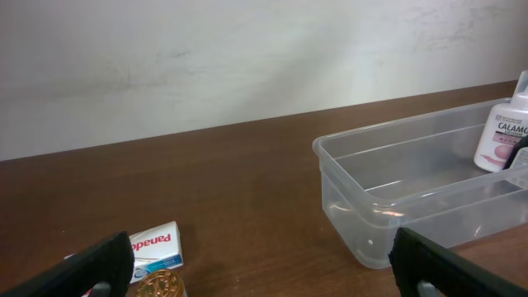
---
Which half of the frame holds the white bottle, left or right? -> right
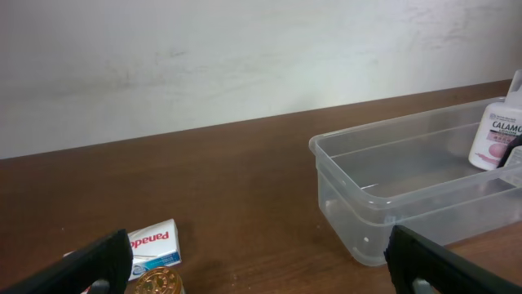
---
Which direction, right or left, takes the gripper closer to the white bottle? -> right
